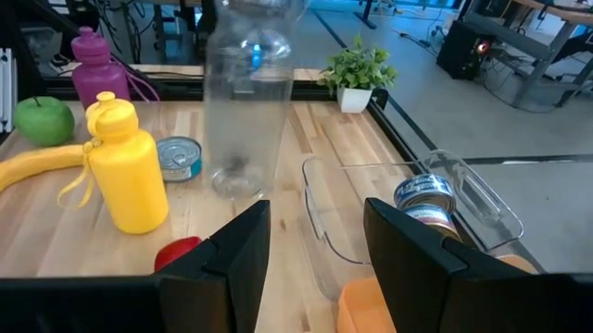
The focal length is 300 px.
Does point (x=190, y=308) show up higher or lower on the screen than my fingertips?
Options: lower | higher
lower
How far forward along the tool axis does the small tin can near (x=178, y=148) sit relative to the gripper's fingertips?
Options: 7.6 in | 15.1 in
15.1 in
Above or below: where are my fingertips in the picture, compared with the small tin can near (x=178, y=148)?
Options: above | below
below
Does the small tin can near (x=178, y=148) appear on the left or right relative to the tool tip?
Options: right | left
left
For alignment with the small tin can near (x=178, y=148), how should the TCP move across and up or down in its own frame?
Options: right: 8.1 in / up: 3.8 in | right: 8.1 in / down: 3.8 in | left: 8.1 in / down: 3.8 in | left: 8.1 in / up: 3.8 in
left: 8.1 in / down: 3.8 in
